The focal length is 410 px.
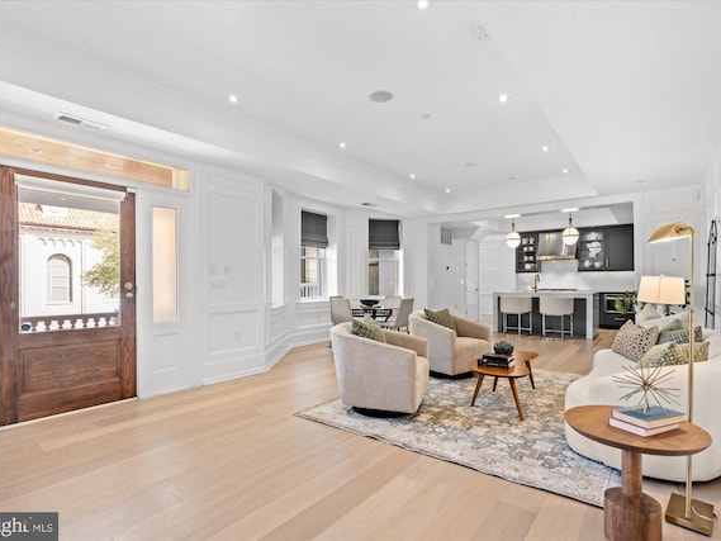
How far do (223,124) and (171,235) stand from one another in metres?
1.41

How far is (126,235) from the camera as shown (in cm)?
448

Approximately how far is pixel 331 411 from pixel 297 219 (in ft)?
14.1

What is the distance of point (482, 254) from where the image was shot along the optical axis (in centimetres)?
1221

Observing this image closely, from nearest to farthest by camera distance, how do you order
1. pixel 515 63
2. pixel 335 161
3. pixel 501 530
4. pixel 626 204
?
pixel 501 530
pixel 515 63
pixel 335 161
pixel 626 204

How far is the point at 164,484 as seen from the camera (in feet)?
8.40

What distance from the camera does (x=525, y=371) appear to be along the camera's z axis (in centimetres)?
359

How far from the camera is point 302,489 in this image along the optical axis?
2457 mm

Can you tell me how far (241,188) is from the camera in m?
5.39

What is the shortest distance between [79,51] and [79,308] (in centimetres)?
235

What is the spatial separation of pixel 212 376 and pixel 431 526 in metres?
3.69

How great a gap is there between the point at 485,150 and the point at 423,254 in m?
3.84

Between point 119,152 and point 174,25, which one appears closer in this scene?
point 174,25

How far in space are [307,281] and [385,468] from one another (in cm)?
562

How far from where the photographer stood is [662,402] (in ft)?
7.70

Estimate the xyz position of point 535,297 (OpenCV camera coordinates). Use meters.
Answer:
(3.72, 0.57, 8.52)

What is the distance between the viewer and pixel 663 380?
2.34 metres

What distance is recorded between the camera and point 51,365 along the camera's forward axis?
3.96m

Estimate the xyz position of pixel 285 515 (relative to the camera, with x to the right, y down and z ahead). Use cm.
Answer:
(-40, 131, 220)

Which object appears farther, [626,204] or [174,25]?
[626,204]

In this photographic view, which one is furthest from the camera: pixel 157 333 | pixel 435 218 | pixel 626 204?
pixel 435 218

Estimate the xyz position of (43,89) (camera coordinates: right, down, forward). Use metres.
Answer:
(-2.43, -1.39, 3.24)

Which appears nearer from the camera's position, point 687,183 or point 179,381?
point 179,381
